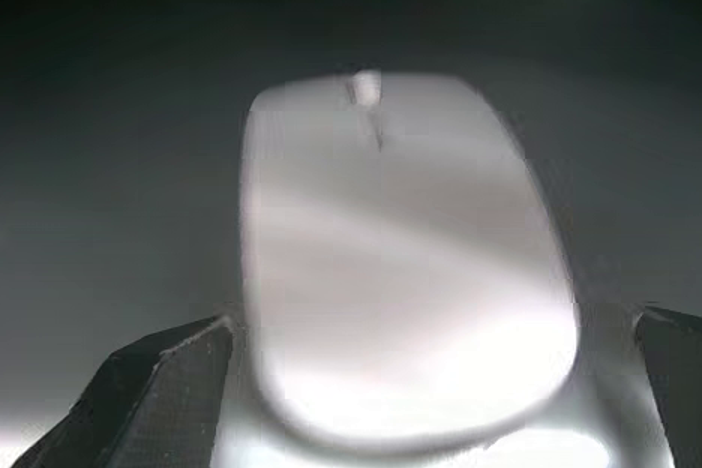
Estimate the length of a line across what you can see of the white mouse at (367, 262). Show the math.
Physical size ~ 5.4 cm
Edge pixels: (243, 280), (555, 236)
Size in pixels = sqrt((555 - 243)**2 + (280 - 236)**2) = 315 px
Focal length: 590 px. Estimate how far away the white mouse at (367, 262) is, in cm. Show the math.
Depth = focal length * physical size / size in pixels = 590 * 5.4 / 315 = 10.1 cm
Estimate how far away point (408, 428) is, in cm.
8.7
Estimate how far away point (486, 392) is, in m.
0.088
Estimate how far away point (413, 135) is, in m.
0.119
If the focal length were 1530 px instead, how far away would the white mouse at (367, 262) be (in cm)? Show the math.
Depth = focal length * physical size / size in pixels = 1530 * 5.4 / 315 = 26.2 cm
